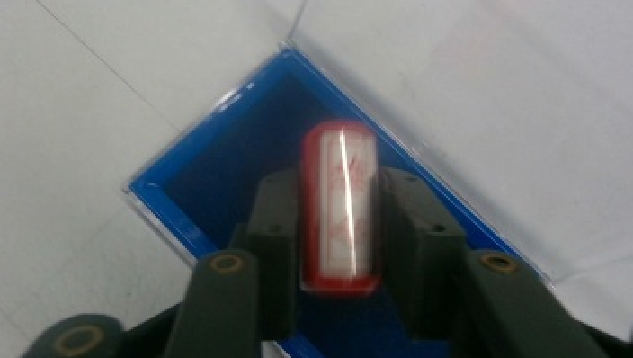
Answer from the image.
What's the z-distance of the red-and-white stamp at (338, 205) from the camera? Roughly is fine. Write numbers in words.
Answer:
Ten centimetres.
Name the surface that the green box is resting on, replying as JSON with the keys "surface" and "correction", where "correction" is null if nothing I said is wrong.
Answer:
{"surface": "a pale, off-white surface with thin lines", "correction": "The box is blue, not green."}
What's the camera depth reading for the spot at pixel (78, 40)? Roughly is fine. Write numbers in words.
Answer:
Sixteen centimetres.
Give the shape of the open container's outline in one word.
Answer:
Rectangular
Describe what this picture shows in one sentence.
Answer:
A dark gripper holds a small red-and-white object above an open blue box with clear plastic edges, which sits on a pale surface.
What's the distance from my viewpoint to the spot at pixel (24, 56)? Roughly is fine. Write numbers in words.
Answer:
Sixteen centimetres.
